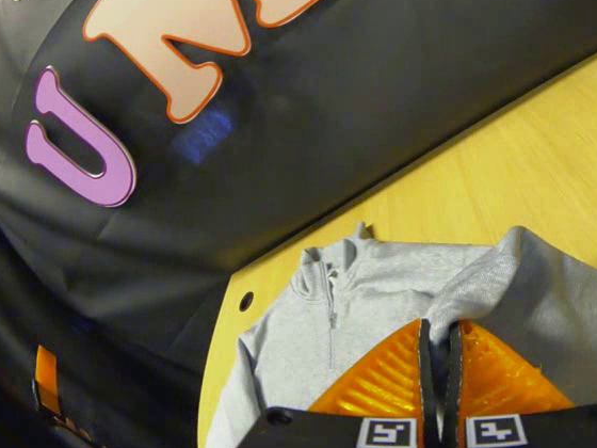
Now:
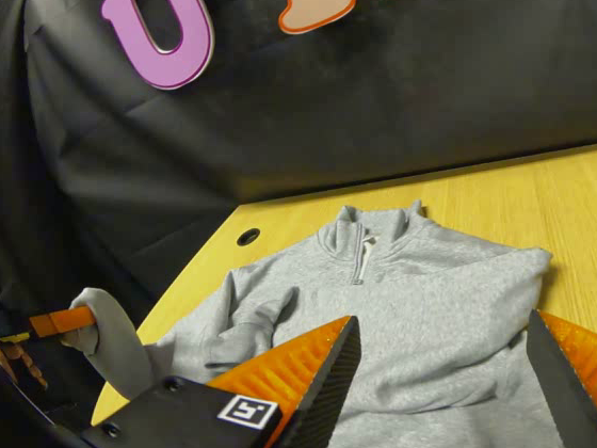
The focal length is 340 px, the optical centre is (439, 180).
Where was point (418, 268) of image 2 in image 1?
[374, 288]
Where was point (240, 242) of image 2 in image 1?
[242, 308]
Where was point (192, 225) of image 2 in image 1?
[202, 306]
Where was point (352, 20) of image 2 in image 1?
[229, 88]
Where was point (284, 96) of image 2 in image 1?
[211, 172]
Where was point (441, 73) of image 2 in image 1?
[327, 100]
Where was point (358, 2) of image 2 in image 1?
[224, 71]
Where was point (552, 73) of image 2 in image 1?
[427, 58]
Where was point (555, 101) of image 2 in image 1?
[445, 83]
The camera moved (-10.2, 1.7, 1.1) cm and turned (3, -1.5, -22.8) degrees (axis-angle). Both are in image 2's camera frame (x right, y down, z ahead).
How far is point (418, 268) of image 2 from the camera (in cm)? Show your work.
Match in image 1: (374, 288)
Lens distortion: too large to triangulate
Depth ~ 38.8 cm
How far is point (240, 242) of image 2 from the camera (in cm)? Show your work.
Match in image 1: (242, 308)
Lens distortion: too large to triangulate
Depth ~ 58.2 cm
